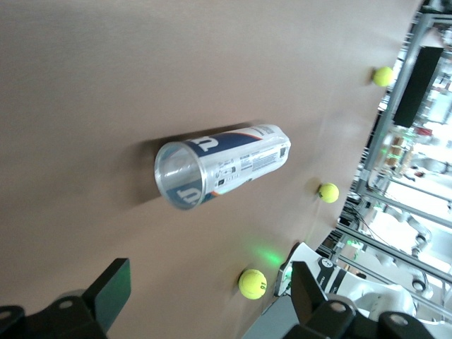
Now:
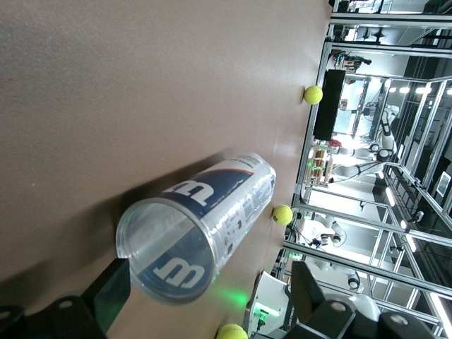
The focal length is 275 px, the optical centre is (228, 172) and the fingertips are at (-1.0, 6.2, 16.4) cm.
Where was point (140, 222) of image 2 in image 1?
[172, 158]
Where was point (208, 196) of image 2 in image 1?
[212, 146]
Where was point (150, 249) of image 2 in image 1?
[177, 177]
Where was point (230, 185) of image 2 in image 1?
[234, 143]
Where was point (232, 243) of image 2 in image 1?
[223, 179]
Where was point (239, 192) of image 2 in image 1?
[239, 148]
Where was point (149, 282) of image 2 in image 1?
[170, 196]
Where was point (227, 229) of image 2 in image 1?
[220, 169]
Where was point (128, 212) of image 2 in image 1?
[163, 148]
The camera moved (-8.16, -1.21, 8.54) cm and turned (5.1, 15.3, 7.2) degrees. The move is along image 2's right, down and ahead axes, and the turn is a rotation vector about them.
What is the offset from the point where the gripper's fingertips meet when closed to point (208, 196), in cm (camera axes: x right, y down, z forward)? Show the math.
Match in image 1: (212, 146)
Lens distortion: small
With the camera's turn undone = (212, 146) rotated by (-5.1, -15.3, -7.2) degrees = (134, 177)
Disparity in x = 134 − 208 = -74 px
Pixels from centre = 134 − 228 = -94 px
Depth = (focal length × move right − pixels from centre × move ahead) ÷ disparity = (275 × (-8.16) − (-94) × 8.54) ÷ (-74) = (-2244 − (-802.76)) ÷ (-74) = -1441.24 ÷ (-74) = 19.5 cm
Right of the camera = (x − centre x) × depth ÷ focal length = (208 − 228) × 19.5 ÷ 275 = -1.4 cm
Down from the camera = (y − centre y) × depth ÷ focal length = (196 − 172) × 19.5 ÷ 275 = 1.7 cm
Offset = (right, down, depth) − fingertips = (-1.4, 1.7, 19.5) − (-1.0, 6.2, 16.4) = (-0.4, -4.5, 3.1) cm
If I closed now, would that point be between the fingertips? no
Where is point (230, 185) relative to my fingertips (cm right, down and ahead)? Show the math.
Match in image 1: (234, 143)
Lens distortion: small
With the camera's turn undone = (234, 143) rotated by (-5.1, -15.3, -7.2) degrees = (157, 171)
Disparity in x = 157 − 230 = -73 px
Pixels from centre = 157 − 228 = -71 px
Depth = (focal length × move right − pixels from centre × move ahead) ÷ disparity = (275 × (-8.16) − (-71) × 8.54) ÷ (-73) = (-2244 − (-606.34)) ÷ (-73) = -1637.66 ÷ (-73) = 22.4 cm
Right of the camera = (x − centre x) × depth ÷ focal length = (230 − 228) × 22.4 ÷ 275 = 0.2 cm
Down from the camera = (y − centre y) × depth ÷ focal length = (185 − 172) × 22.4 ÷ 275 = 1.1 cm
Offset = (right, down, depth) − fingertips = (0.2, 1.1, 22.4) − (-1.0, 6.2, 16.4) = (1.2, -5.1, 6.0) cm
If I closed now, would that point be between the fingertips? no
